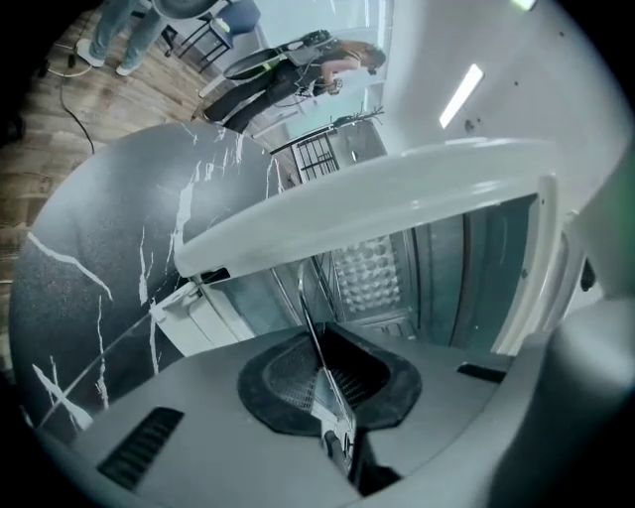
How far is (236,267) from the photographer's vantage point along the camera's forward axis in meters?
0.069

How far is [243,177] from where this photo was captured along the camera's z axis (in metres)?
0.199

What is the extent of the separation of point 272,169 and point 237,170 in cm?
14.2

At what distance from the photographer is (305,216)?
0.171 ft

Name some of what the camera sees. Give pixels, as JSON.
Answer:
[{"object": "round dark marble-patterned table", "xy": [108, 259]}, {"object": "wire rack", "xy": [323, 284]}]

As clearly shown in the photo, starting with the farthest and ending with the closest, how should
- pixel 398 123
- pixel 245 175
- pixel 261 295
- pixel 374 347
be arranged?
pixel 398 123
pixel 245 175
pixel 261 295
pixel 374 347

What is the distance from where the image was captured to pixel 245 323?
4.04 inches

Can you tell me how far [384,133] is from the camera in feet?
8.549

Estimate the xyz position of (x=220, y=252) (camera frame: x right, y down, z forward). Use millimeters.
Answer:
(-48, 1, 65)

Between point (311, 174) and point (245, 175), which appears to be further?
point (311, 174)

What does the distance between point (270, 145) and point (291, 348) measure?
2730mm

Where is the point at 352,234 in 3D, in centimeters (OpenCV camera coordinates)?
(1.2, -0.6, 5.3)

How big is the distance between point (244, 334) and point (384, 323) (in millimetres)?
352

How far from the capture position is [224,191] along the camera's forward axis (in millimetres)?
156

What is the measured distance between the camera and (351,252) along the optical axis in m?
0.312

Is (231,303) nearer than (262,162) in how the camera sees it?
Yes

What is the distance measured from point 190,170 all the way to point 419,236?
12.71 inches

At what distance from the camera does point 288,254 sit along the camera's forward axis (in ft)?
0.200
